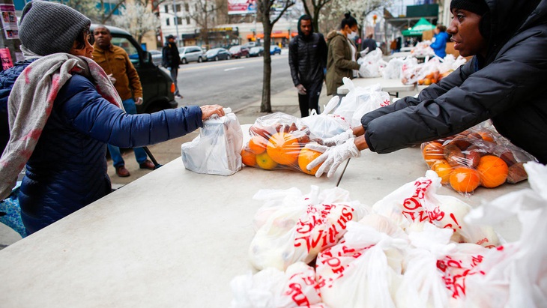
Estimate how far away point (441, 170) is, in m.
1.93
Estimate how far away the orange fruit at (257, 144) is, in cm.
224.4
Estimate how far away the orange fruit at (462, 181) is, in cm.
182.1
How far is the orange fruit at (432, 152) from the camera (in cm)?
210.2
